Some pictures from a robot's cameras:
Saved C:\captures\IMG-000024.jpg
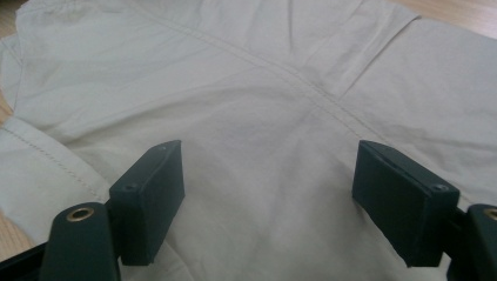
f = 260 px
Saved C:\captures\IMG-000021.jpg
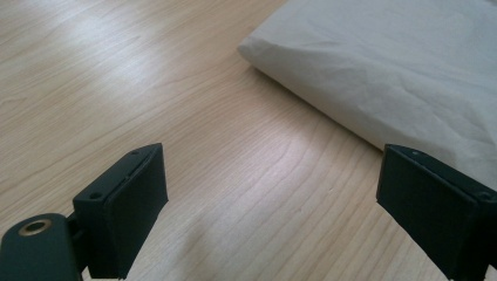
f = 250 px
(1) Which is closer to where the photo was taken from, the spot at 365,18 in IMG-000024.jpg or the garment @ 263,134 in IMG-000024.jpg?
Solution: garment @ 263,134 in IMG-000024.jpg
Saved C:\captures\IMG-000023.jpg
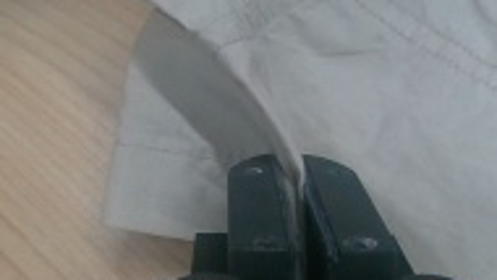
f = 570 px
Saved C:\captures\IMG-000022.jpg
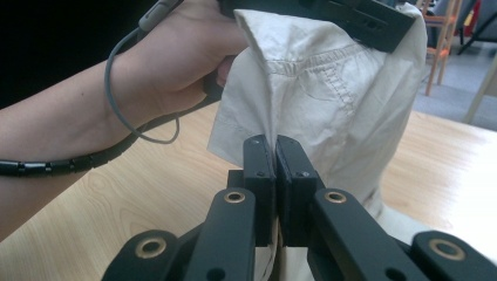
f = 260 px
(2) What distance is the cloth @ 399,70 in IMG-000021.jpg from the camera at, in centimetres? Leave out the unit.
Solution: 12.7
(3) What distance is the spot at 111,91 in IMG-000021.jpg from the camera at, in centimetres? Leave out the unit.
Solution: 17.4
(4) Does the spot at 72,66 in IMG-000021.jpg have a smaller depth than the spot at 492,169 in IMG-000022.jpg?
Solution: yes
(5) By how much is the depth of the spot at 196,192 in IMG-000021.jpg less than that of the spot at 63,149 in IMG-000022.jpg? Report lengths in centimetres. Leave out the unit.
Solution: 3.8
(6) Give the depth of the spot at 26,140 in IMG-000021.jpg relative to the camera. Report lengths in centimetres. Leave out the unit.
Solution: 15.3
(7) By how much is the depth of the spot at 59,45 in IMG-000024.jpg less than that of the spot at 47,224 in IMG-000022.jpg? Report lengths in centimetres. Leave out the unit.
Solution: 11.0
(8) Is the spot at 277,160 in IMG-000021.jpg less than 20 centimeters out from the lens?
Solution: yes
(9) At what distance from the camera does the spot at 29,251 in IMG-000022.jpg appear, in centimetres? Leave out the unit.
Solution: 25.3
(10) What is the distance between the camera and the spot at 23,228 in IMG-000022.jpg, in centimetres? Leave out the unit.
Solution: 27.8
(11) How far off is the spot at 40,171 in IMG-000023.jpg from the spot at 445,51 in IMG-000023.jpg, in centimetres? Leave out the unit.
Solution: 9.5
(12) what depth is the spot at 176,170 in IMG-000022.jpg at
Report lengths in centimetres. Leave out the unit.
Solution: 35.0
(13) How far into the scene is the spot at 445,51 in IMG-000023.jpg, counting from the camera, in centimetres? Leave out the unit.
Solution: 12.9
